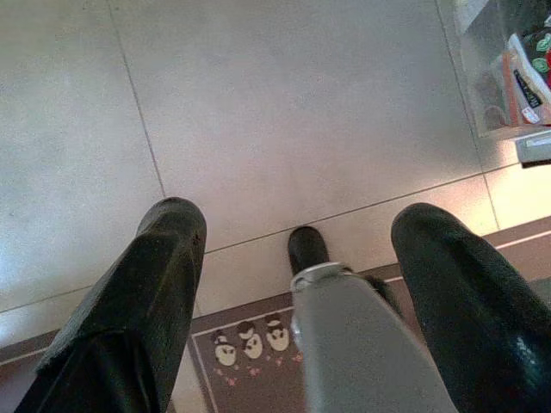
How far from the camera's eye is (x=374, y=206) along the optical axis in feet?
2.096

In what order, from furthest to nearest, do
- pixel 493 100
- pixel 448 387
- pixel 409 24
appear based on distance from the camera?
pixel 409 24
pixel 493 100
pixel 448 387

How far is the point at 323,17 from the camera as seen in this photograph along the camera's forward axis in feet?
2.061

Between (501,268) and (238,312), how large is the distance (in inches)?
24.56

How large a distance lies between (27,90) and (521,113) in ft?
2.610

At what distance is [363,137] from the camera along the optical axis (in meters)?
0.634

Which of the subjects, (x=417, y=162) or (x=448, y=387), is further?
(x=417, y=162)

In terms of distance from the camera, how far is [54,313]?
0.647 metres

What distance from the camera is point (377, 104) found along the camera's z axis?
2.072 feet

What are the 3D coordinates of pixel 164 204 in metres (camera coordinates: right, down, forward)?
(-0.032, 0.000, 0.099)

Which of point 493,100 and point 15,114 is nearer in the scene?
point 493,100

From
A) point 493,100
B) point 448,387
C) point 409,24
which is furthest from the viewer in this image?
point 409,24

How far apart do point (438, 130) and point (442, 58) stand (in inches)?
5.02

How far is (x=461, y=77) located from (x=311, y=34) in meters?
0.281

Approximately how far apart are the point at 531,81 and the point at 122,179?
0.637 meters

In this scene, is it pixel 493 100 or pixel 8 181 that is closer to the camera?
pixel 493 100

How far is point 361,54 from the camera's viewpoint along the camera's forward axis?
24.76 inches

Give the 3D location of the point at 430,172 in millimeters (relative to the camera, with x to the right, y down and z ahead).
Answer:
(276, -57, 635)

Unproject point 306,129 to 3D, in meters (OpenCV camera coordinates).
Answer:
(0.051, -0.134, 0.634)

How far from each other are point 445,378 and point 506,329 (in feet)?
0.081

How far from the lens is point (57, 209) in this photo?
2.101 ft

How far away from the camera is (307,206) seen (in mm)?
640

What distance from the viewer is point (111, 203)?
639mm
